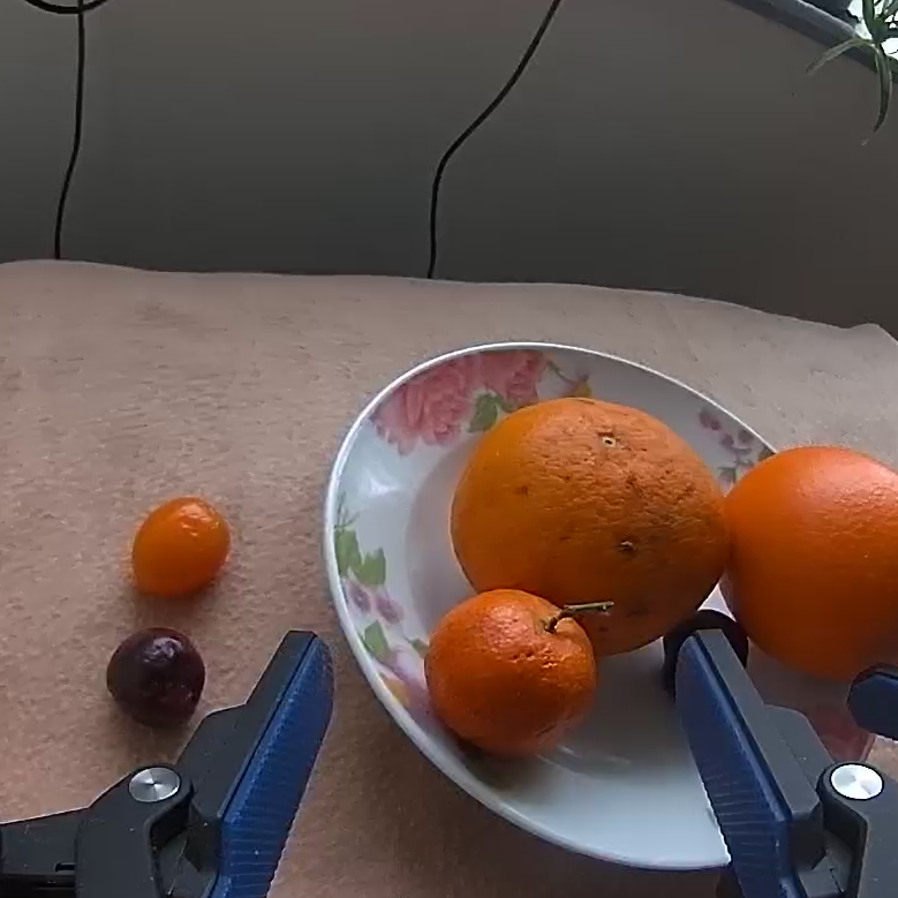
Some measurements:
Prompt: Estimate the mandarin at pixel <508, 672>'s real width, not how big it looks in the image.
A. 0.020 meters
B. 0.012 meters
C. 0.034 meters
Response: C.

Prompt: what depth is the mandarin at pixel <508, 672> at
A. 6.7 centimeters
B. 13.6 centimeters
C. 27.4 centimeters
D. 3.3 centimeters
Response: B.

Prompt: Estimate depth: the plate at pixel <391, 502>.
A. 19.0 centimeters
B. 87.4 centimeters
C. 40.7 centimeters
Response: A.

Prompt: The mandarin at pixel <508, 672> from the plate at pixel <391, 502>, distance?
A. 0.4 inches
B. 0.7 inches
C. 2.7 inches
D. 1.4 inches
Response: C.

